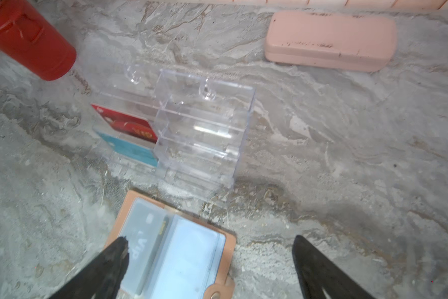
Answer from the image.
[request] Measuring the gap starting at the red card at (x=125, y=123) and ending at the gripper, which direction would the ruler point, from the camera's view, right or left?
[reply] Right
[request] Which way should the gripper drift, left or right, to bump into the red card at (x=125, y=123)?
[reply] Left
